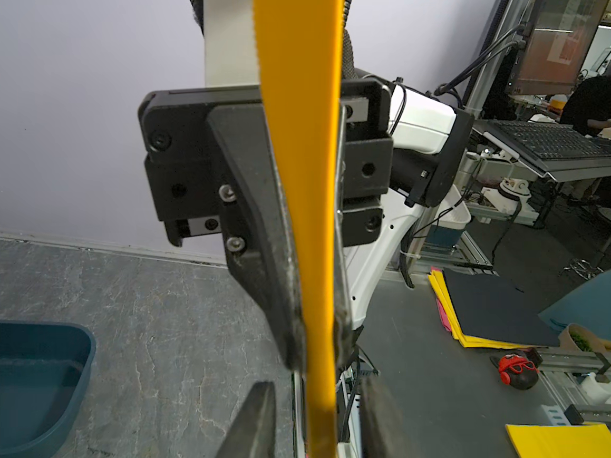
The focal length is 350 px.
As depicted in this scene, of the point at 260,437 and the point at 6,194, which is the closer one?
the point at 260,437

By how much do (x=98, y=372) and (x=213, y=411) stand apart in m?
0.181

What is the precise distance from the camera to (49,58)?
1.988 ft

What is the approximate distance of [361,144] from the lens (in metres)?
0.148

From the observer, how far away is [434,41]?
634 millimetres

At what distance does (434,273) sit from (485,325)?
0.163 m

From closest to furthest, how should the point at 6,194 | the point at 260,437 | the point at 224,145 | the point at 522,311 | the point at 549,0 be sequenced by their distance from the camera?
1. the point at 260,437
2. the point at 224,145
3. the point at 549,0
4. the point at 6,194
5. the point at 522,311

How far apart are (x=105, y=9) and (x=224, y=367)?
58.5 centimetres

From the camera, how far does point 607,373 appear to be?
741 mm

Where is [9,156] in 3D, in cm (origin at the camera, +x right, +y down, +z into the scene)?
(-57.2, -13.4, 69.1)

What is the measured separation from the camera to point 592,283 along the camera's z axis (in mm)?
1288

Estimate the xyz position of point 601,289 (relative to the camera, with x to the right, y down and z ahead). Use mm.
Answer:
(1051, 196, 1262)

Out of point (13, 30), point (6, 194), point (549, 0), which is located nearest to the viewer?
point (549, 0)

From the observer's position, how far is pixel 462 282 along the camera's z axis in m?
0.882

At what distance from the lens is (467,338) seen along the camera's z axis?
744mm

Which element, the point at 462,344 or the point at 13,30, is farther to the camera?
the point at 462,344

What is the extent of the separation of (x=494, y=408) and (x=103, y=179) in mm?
836

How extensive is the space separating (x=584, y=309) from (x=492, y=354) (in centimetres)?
84.8

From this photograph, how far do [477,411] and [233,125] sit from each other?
2.260 ft

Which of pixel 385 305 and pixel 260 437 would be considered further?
pixel 385 305

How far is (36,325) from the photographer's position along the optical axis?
0.519 metres

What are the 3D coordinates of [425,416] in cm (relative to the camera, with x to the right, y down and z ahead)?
(19.7, 28.4, 60.6)

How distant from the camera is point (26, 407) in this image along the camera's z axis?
0.495 m
